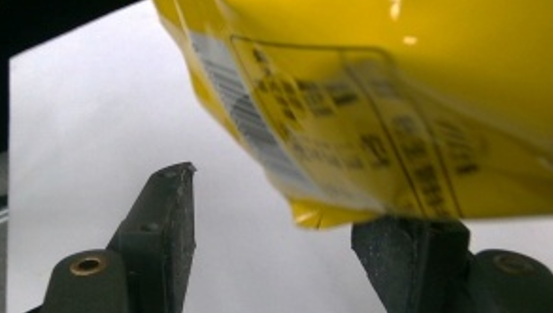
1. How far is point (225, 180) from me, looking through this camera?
22 cm.
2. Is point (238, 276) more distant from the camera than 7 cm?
Yes.
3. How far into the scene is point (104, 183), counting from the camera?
24 cm.
